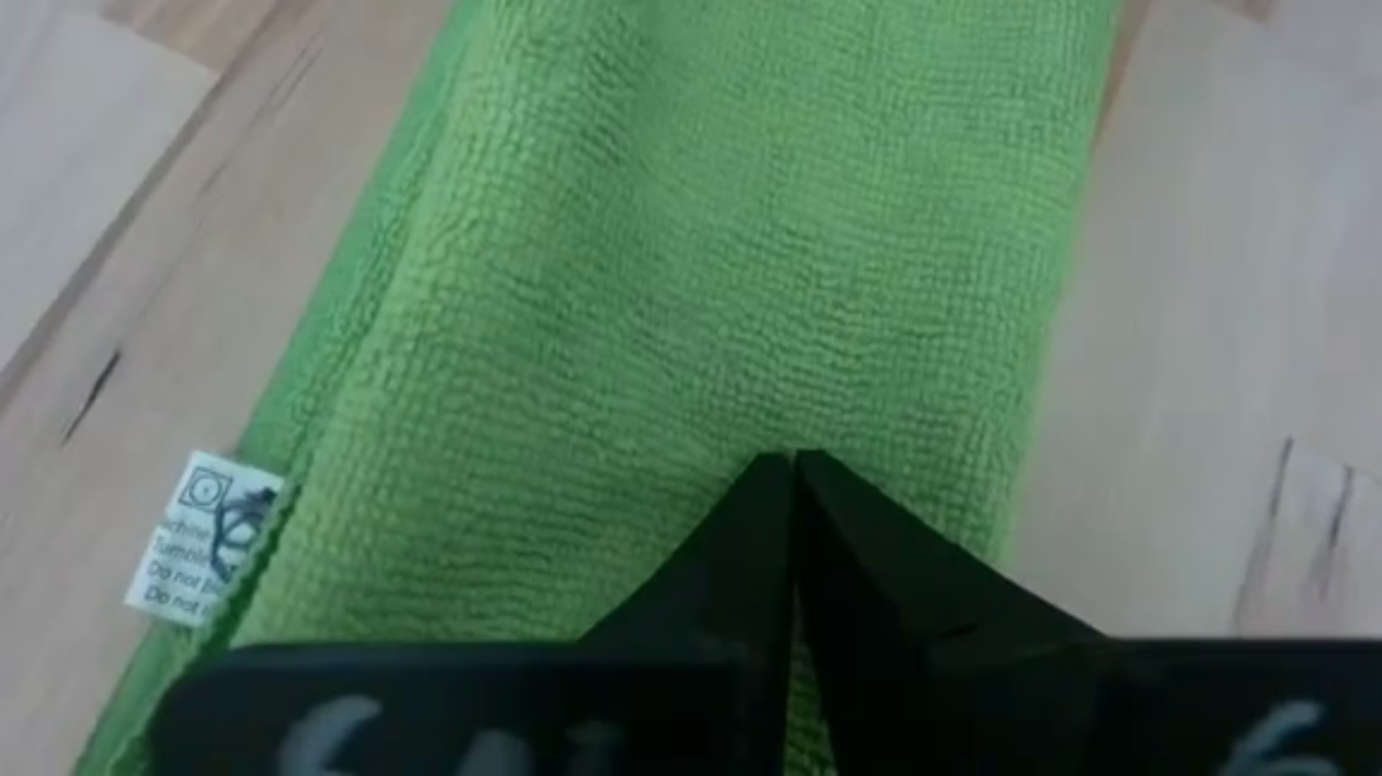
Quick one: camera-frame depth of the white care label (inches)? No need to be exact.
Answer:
4 inches
